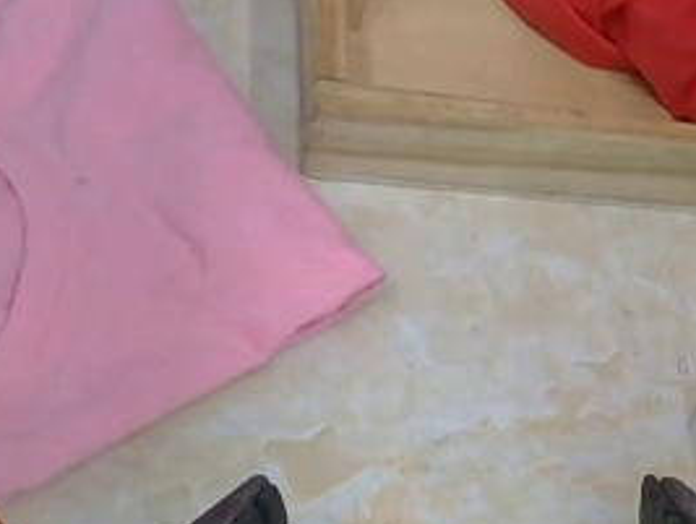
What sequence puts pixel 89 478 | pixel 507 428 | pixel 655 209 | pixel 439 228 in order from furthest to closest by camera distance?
pixel 655 209 > pixel 439 228 > pixel 507 428 > pixel 89 478

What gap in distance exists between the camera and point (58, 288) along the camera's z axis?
41.7cm

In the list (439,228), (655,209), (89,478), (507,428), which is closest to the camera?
(89,478)

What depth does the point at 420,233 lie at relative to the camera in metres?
0.49

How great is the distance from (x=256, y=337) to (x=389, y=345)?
0.06 m

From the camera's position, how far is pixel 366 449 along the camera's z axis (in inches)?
16.85

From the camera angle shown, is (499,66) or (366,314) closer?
(366,314)

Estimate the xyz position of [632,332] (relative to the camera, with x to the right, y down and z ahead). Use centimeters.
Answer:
(13.8, 3.4, 48.5)

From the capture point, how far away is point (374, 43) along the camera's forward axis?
54.9cm

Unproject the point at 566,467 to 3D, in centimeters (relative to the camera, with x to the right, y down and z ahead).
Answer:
(9.7, 9.1, 43.9)

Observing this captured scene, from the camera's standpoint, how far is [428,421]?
1.444ft

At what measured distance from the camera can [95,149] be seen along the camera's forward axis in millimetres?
456

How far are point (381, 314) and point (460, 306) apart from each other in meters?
0.04

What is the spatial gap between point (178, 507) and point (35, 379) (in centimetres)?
7.3

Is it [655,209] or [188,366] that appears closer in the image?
[188,366]

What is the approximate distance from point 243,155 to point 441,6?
17.6cm

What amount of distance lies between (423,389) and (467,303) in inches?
2.06

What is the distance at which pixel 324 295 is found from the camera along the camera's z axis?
0.43 meters

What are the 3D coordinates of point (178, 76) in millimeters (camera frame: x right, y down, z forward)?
(-75, -82, 481)

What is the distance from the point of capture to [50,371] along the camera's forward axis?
400 millimetres

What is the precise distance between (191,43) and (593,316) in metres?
0.23

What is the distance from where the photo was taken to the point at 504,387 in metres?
0.46

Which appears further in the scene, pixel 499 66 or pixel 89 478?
pixel 499 66
